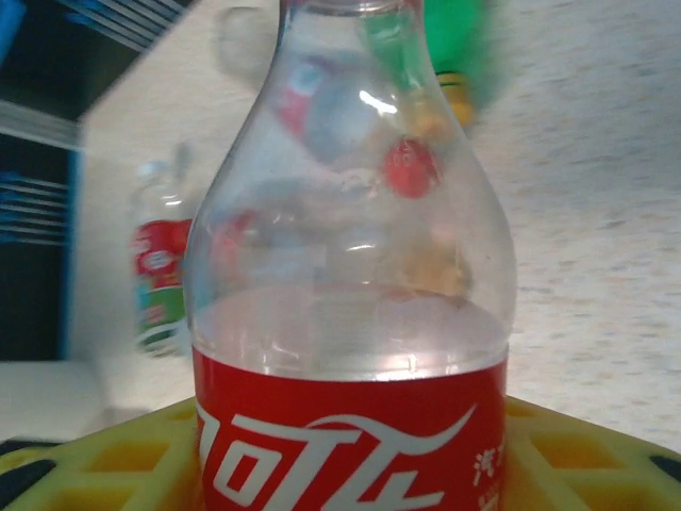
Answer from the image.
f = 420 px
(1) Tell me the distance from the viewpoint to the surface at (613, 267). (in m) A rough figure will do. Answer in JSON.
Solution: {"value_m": 0.19}
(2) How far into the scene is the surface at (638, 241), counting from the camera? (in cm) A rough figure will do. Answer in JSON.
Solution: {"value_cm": 18}
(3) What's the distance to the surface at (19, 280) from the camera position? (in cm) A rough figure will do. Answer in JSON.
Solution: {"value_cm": 71}
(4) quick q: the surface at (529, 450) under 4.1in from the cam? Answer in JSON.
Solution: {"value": true}
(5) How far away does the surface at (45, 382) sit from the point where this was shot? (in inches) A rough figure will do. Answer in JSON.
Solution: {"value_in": 20}
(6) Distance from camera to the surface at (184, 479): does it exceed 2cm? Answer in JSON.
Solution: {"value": true}
